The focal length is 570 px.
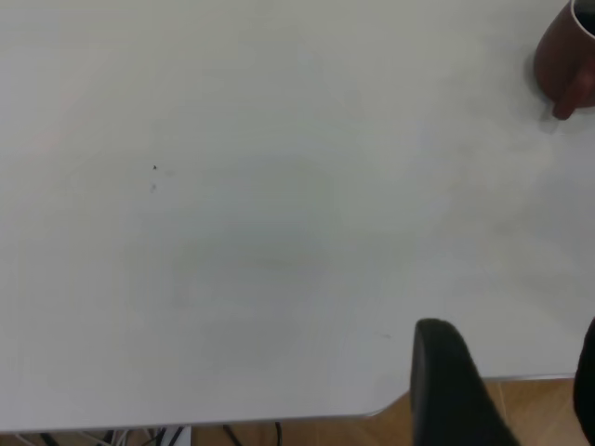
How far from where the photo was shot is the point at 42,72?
589 mm

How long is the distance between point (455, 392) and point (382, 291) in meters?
0.410

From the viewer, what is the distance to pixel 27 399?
17.95 inches

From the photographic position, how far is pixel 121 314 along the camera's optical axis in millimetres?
485

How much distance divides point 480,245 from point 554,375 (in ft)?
0.407

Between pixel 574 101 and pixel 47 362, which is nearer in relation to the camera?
pixel 47 362

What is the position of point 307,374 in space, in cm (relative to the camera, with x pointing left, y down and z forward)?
(-0.3, 11.9, 46.8)

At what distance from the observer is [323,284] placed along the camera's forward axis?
50.0 cm

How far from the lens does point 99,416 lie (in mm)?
452

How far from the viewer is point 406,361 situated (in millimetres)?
474

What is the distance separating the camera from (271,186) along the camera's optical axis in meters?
0.539

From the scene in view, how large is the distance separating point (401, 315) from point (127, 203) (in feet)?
0.879

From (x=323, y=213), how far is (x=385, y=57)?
7.77 inches

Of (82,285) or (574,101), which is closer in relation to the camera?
(82,285)

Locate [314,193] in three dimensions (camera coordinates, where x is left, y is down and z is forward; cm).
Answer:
(-1.0, -3.4, 53.7)

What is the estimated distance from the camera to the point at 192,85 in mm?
585

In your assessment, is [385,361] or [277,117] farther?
[277,117]

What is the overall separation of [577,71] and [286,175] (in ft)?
0.931

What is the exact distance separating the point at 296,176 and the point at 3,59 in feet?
1.090

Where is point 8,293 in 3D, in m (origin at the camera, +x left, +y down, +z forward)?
(0.252, 0.054, 0.491)

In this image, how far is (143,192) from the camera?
533 millimetres

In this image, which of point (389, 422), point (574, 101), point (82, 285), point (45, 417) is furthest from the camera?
point (389, 422)

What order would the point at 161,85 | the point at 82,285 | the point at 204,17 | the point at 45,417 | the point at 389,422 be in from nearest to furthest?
the point at 45,417 → the point at 82,285 → the point at 161,85 → the point at 204,17 → the point at 389,422
